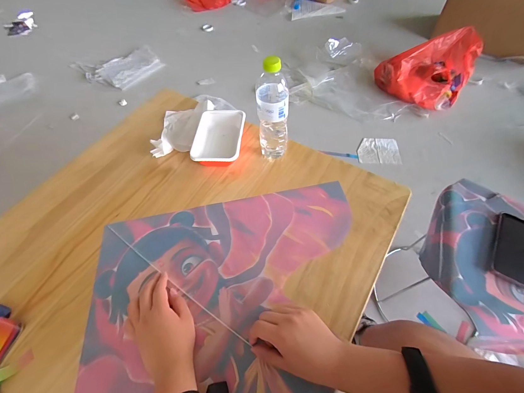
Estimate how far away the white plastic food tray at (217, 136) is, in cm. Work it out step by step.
Edges: (191, 159), (244, 112)
Actual size: about 18.0 cm
Apparent size = sqrt((244 - 191)^2 + (159 - 112)^2) = 71 px
Focal length: about 250 px
Distance from the camera = focal length * actual size / apparent size = 250 * 18.0 / 71 = 63.4 cm
